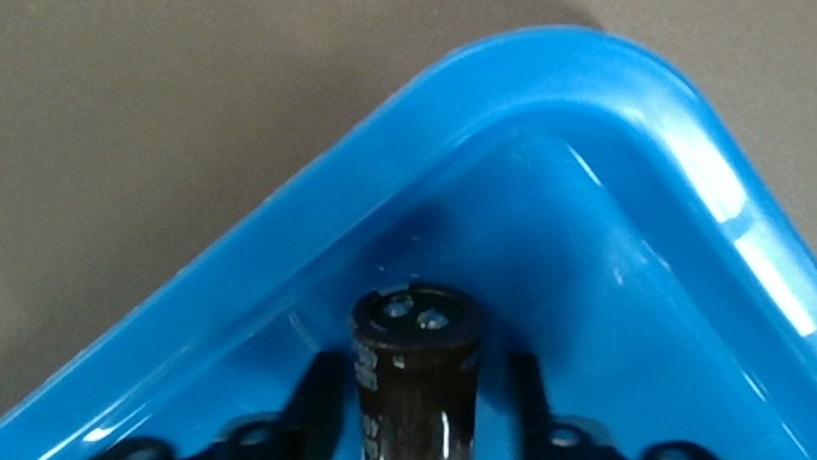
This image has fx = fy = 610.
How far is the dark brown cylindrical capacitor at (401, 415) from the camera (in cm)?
13.0
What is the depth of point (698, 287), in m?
0.142
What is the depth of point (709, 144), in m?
0.107
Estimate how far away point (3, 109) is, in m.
0.141
